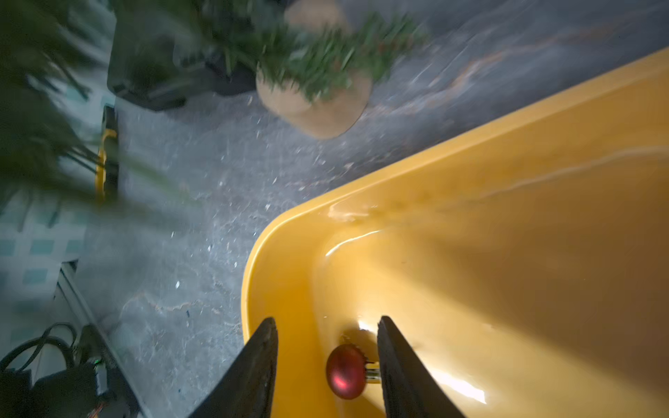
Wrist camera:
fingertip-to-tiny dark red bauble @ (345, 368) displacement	right by 0.4 in, down by 2.9 in and forward by 1.2 in
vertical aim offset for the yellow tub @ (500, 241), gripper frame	up by 0.4 in
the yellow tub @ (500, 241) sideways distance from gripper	right by 3.8 in
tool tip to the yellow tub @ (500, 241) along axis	1.9 in
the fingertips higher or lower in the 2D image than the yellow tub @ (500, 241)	lower
